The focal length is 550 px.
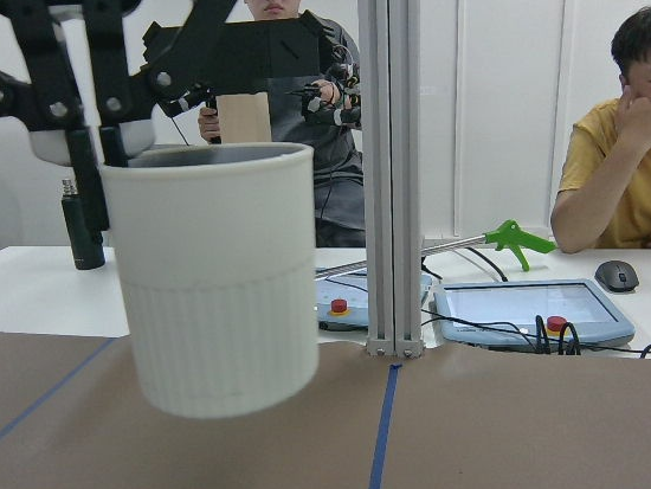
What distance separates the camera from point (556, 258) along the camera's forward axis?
1.224 metres

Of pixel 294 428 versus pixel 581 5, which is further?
pixel 581 5

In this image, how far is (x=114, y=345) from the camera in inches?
29.55

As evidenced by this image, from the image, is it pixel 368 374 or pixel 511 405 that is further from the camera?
pixel 368 374

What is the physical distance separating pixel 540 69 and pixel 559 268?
1418 millimetres

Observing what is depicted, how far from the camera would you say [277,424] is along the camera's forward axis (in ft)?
1.843

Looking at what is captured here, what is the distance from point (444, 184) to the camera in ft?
8.215

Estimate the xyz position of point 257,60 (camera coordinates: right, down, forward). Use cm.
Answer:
(-14.7, -39.9, 120.1)

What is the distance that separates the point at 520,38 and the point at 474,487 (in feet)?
7.194

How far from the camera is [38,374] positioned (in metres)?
0.692

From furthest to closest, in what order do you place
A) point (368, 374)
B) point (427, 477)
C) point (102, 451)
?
point (368, 374) > point (102, 451) > point (427, 477)

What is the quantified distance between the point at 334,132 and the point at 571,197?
731mm

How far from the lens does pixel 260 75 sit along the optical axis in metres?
1.211

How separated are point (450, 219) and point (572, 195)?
133.7 cm

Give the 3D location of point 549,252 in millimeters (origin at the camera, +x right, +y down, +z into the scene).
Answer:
(523, 19, 1261)

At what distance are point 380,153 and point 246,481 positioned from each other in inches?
13.84

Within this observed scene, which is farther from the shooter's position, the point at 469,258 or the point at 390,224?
the point at 469,258

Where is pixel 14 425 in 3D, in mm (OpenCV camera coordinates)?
(-333, 194, 592)

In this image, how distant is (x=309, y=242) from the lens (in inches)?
12.89

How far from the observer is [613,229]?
1.329m

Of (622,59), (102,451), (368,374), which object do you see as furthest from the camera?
(622,59)

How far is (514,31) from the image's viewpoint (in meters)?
2.252

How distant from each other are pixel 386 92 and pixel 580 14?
6.673 ft
